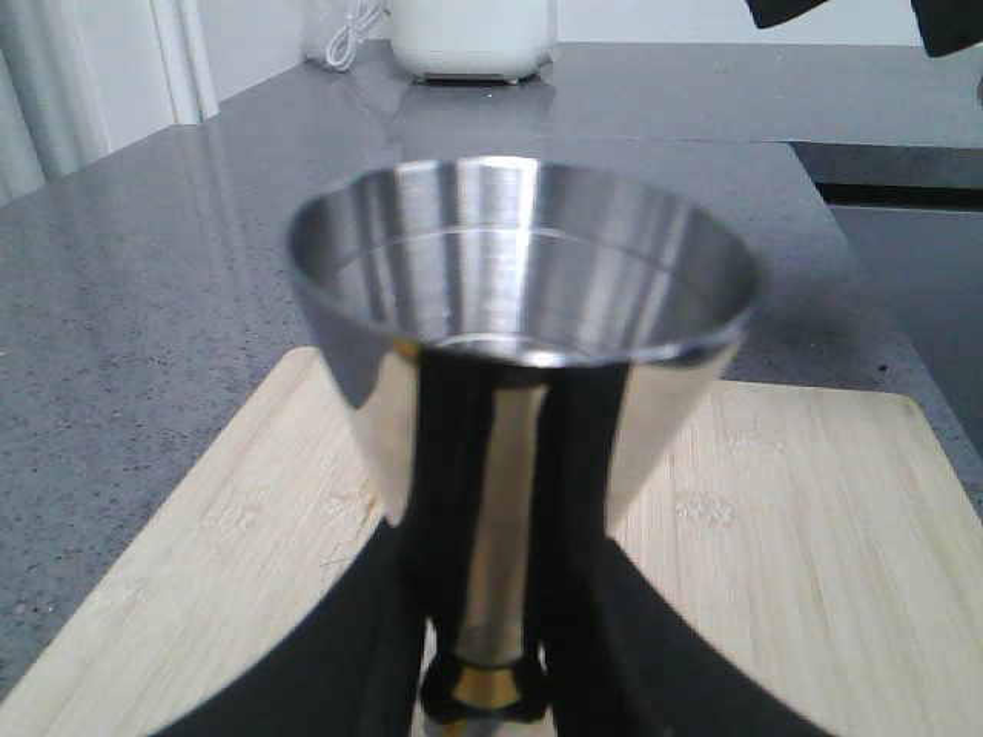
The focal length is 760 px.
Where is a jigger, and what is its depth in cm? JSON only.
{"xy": [524, 321], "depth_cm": 10.3}
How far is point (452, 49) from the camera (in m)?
0.931
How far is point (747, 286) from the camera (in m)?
0.078
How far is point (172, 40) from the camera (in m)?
0.766
